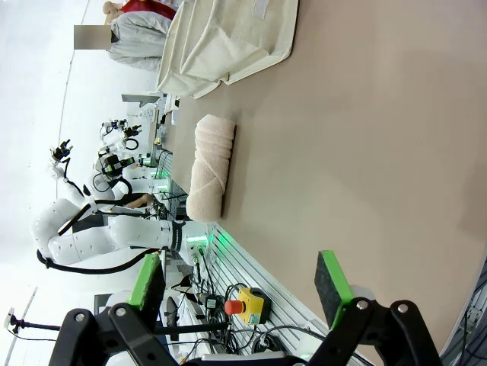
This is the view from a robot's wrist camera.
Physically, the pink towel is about 21.1 cm in length.
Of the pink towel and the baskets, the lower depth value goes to the baskets.
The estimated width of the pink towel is 7.1 cm.
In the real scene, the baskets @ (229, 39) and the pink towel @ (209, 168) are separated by 25.9 cm, point to point.
